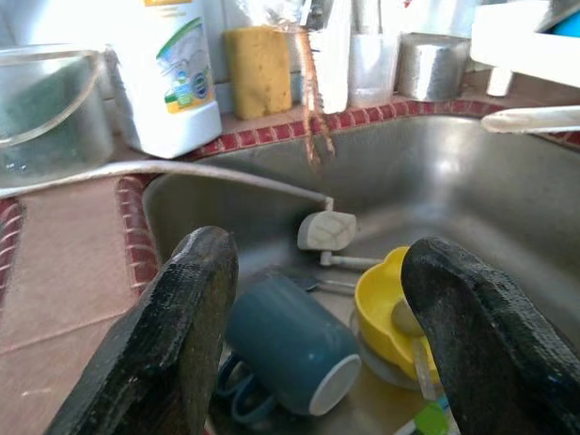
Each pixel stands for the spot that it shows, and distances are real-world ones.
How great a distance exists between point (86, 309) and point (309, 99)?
0.32m

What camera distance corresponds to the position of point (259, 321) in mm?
308

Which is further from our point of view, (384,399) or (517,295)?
(384,399)

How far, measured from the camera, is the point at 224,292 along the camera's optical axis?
88 mm

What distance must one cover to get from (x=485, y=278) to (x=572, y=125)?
382mm

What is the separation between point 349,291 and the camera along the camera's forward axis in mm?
418

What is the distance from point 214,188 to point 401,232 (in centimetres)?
26.4

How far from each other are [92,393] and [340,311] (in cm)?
35.2

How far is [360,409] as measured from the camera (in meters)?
0.31

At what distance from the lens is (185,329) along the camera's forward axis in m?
0.06

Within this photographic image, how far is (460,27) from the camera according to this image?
45.7 cm

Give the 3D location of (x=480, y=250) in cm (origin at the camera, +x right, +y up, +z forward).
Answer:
(23.8, -4.1, 46.6)

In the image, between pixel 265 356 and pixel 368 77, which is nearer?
pixel 265 356

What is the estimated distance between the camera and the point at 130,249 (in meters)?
0.24

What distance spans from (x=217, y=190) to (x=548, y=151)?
34.9 centimetres

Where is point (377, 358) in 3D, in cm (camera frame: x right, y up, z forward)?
(7.7, -12.5, 33.3)

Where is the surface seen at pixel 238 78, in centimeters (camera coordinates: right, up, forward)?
(-5.6, 15.0, 40.5)

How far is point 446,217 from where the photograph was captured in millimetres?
507

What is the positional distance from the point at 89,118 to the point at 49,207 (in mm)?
74

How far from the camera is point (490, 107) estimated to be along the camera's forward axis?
45.3 cm

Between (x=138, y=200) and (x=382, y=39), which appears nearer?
(x=138, y=200)

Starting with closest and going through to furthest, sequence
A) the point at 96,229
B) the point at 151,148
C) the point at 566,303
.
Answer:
the point at 96,229, the point at 151,148, the point at 566,303

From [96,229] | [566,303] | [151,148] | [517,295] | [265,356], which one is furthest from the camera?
[566,303]
